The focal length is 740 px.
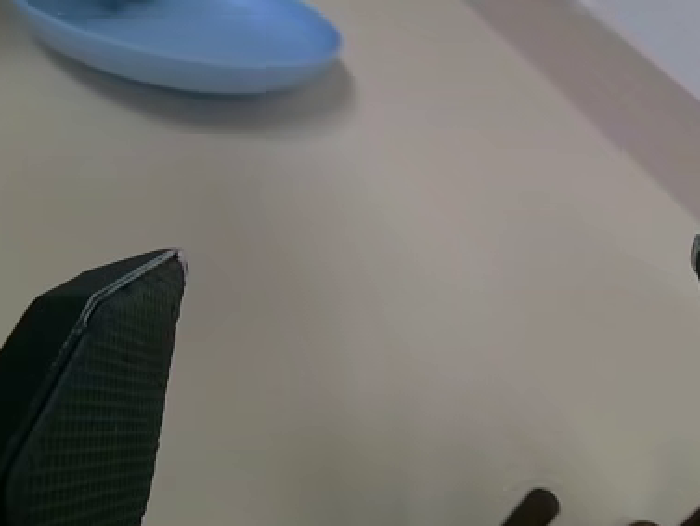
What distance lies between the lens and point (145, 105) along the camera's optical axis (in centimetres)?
39.6

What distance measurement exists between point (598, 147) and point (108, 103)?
1.199 ft

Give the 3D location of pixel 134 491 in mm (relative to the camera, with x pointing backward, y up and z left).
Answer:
(-85, -26, 24)

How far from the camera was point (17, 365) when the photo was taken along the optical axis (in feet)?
0.221

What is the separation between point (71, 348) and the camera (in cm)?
6.9

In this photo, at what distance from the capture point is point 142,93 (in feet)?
1.322

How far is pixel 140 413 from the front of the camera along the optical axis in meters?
0.086

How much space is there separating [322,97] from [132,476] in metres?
0.409

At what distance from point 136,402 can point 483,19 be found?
2.246 feet

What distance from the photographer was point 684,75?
0.726 m

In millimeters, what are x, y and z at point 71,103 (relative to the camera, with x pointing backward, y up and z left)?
(-377, 83, 143)

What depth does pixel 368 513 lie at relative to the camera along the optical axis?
0.257 meters

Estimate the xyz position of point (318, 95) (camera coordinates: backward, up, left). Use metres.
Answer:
(-0.471, 0.109, 0.020)

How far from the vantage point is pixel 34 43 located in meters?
0.407

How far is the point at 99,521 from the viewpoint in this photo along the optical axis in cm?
7.4
